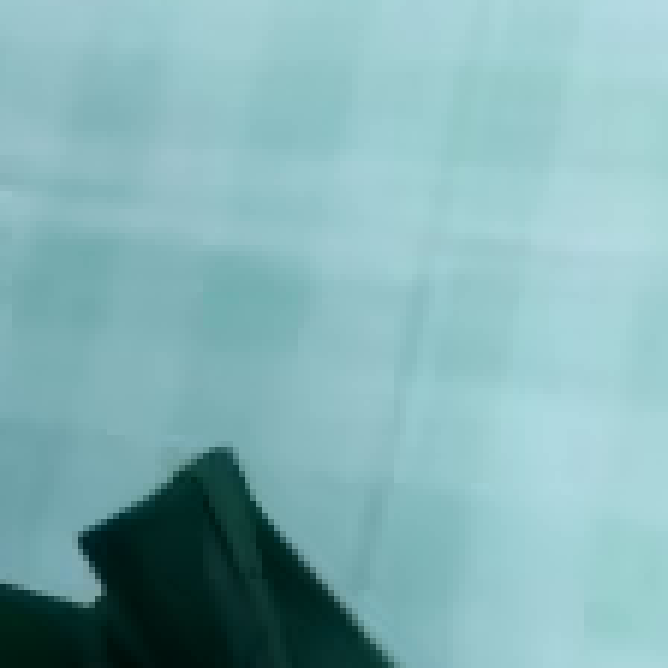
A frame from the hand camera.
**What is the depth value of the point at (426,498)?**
About 48.6 cm

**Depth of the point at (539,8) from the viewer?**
About 53.4 cm

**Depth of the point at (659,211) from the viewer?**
About 49.9 cm

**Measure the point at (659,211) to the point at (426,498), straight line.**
About 12.9 cm

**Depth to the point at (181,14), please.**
About 57.4 cm

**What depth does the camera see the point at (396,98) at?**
About 54.0 cm

